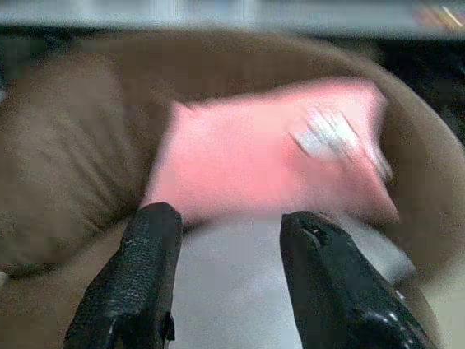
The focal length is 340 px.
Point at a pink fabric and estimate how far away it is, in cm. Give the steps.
Pixel: (230, 158)
Edge pixels: (160, 152), (378, 149)
Apparent size = sqrt((378 - 160)^2 + (152 - 149)^2) = 218 px
Physical size: about 35.1 cm
Depth = focal length * physical size / apparent size = 340 * 35.1 / 218 = 54.7 cm
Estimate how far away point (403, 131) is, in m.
0.557
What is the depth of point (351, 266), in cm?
6.8
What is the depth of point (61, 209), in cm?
58.7
